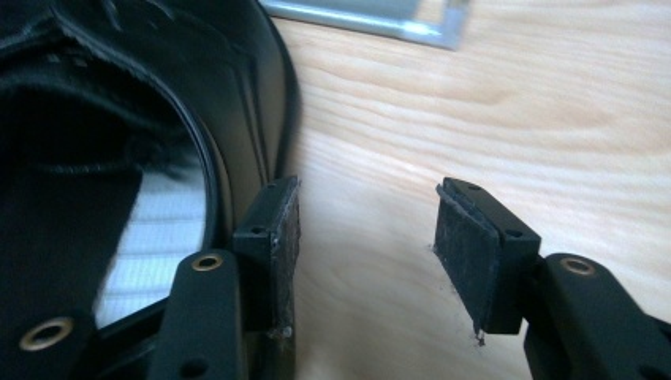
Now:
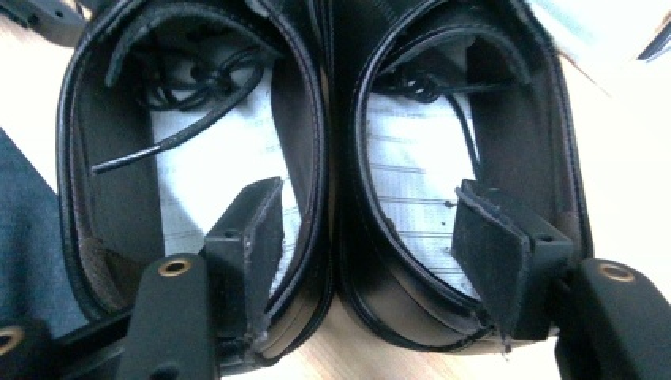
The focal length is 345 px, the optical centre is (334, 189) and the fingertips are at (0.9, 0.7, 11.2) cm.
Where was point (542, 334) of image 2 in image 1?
[275, 314]
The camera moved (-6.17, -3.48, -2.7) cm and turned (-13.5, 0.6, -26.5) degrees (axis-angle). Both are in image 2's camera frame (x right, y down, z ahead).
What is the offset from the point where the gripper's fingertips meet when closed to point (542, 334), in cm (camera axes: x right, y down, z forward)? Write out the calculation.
Same point in image 1: (275, 314)
Lens distortion: small
Corrected for the turn = (275, 314) rotated by (13.5, -0.6, 26.5) degrees = (245, 193)
Parallax in x = 245 - 542 = -297 px
Pixels from centre = 245 - 334 = -89 px
Depth = (focal length * move right - pixels from centre * move ahead) / parallax = (345 * (-6.17) - (-89) * (-2.7)) / (-297) = (-2128.65 - 240.3) / (-297) = -2368.95 / (-297) = 8.0 cm
Right of the camera = (x - centre x) * depth / focal length = (542 - 334) * 8.0 / 345 = 4.8 cm
Down from the camera = (y - centre y) * depth / focal length = (334 - 189) * 8.0 / 345 = 3.4 cm
Offset = (right, down, depth) - fingertips = (4.8, 3.4, 8.0) - (0.9, 0.7, 11.2) = (3.9, 2.7, -3.2) cm
Would closing now pinch that exact spot? maybe
